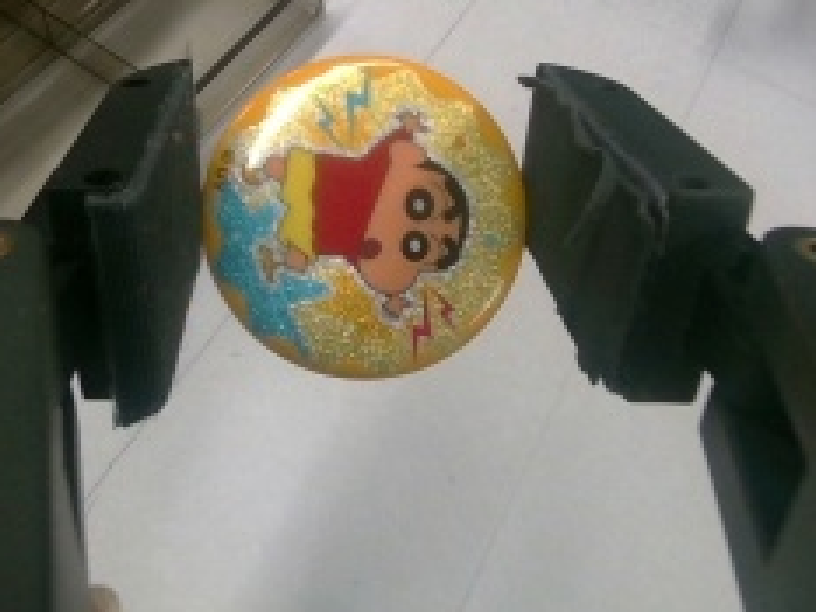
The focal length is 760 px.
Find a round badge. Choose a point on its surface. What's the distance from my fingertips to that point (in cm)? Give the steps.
Where the fingertips would meet: pixel (345, 163), depth ≈ 10.8 cm
Round badge: pixel (365, 180), depth ≈ 9.3 cm
Ahead = object depth − fingertip depth = 9.3 − 10.8 = -1.5 cm
Right of the fingertips ≈ 0.2 cm
Down from the fingertips ≈ 0.3 cm
Distance = √(ahead² + right² + down²) = √((-1.5)² + 0.2² + 0.3²) = 1.5 cm
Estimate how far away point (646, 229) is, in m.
0.074
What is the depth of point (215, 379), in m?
0.210
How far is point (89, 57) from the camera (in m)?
0.266
